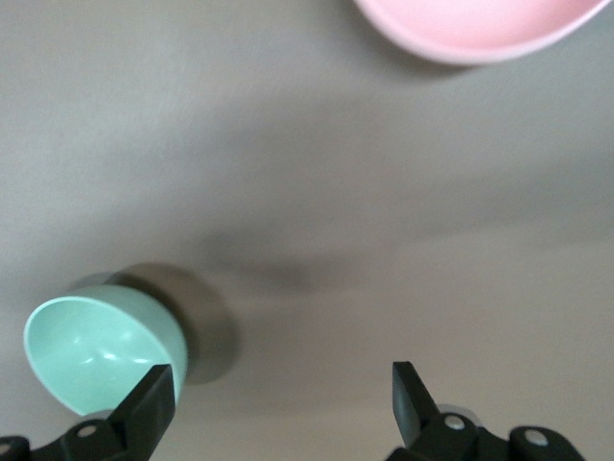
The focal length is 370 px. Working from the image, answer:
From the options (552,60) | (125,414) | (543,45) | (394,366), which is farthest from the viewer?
(552,60)

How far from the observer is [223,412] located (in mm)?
383

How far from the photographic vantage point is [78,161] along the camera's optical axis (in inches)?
11.57

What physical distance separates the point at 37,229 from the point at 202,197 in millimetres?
168

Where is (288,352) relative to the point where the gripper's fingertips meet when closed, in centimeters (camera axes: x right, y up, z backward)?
(-0.8, -5.0, -17.2)

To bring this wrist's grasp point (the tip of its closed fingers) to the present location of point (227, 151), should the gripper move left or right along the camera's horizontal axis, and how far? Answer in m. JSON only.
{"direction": "left", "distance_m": 0.048}

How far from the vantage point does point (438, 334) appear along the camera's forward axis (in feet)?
0.981

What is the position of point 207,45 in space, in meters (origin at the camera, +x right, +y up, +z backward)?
(-0.067, 0.122, -0.241)

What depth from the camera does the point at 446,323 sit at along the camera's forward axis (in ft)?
0.964

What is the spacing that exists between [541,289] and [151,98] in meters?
0.314

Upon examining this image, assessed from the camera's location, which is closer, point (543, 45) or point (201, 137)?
point (543, 45)

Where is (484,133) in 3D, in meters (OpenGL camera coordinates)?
(0.111, 0.062, -0.234)

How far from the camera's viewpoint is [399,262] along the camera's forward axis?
28.0cm

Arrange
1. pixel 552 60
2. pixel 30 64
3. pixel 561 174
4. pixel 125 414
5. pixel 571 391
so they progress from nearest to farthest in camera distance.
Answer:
pixel 125 414 < pixel 552 60 < pixel 561 174 < pixel 30 64 < pixel 571 391

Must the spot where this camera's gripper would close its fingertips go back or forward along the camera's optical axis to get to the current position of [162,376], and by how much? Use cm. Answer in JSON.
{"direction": "back", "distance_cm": 2.7}

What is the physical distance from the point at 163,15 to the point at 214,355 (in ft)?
0.929

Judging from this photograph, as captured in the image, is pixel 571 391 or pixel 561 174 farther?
pixel 571 391

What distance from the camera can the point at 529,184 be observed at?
0.242 metres

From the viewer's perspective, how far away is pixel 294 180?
269mm

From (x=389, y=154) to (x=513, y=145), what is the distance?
7.8 cm

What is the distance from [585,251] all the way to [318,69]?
21.8 centimetres

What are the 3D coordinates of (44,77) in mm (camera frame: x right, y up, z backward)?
(-194, 113, -269)

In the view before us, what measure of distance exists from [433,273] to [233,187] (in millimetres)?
163

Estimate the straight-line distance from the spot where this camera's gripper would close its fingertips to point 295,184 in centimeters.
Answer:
14.2

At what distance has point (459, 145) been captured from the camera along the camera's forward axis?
0.787 feet

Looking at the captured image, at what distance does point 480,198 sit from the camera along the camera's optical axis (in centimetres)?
25.1

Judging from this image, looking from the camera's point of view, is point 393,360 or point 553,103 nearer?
point 553,103
